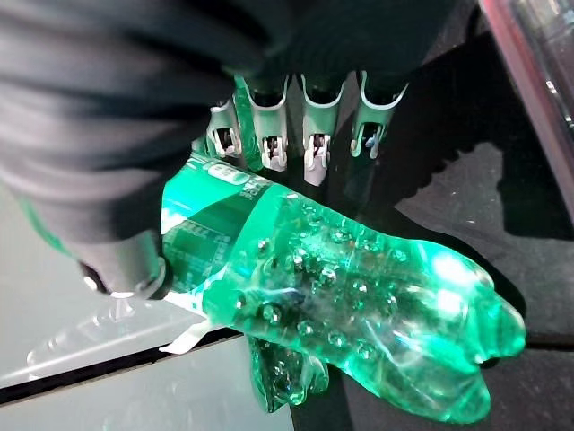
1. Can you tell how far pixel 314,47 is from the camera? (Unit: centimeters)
6.2 cm.
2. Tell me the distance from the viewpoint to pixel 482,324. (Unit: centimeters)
12.0 cm.
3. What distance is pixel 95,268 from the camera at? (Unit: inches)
3.7 in.
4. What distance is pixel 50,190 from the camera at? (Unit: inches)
2.6 in.
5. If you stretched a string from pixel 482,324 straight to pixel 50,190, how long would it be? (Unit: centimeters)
15.8 cm.
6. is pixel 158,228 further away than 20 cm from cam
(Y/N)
N.
